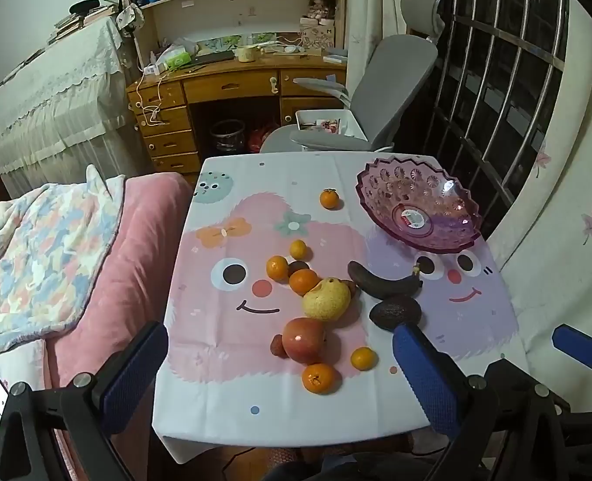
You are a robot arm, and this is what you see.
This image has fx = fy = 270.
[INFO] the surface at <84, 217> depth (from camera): 72.1 centimeters
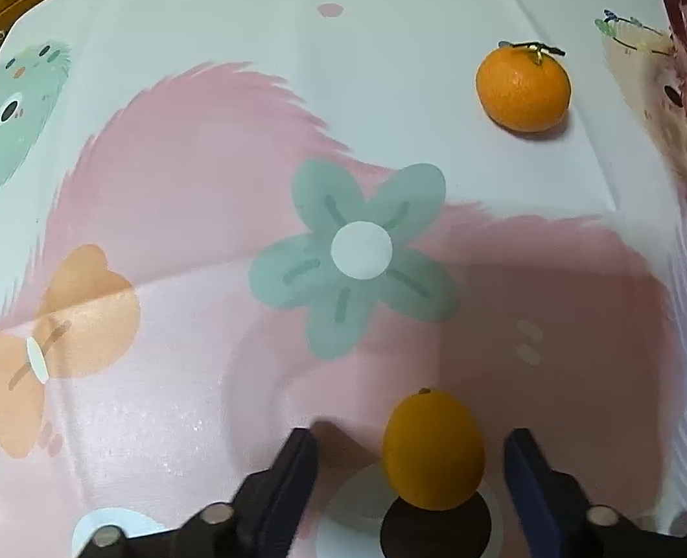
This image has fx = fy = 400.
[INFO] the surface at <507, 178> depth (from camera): 14.9 centimeters
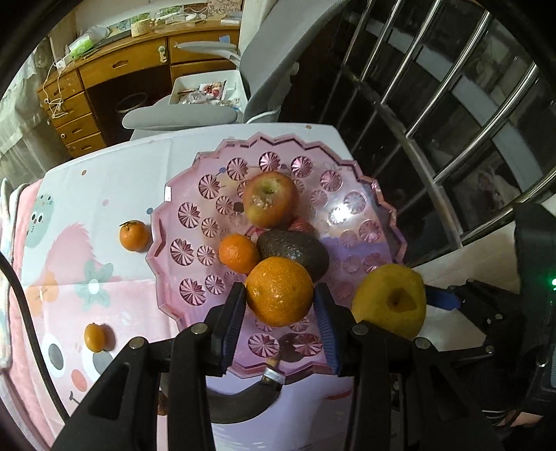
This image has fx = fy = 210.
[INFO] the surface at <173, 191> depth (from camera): 20.4 centimeters
